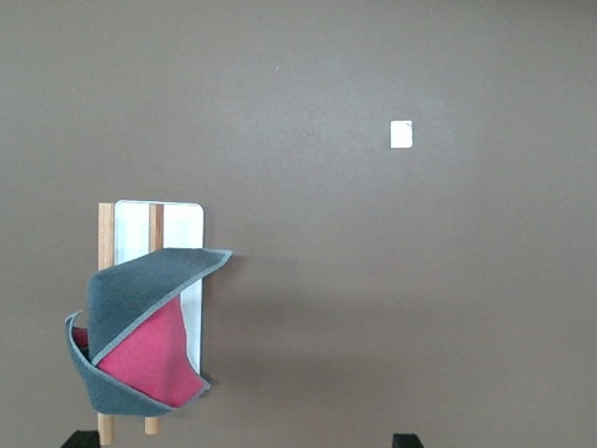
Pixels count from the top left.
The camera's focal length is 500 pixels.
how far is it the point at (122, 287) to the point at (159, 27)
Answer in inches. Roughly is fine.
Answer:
~12 in
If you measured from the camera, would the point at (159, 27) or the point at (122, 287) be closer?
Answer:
The point at (122, 287)
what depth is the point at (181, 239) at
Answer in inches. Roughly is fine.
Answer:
~23 in
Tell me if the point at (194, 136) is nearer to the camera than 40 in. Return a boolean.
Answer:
True
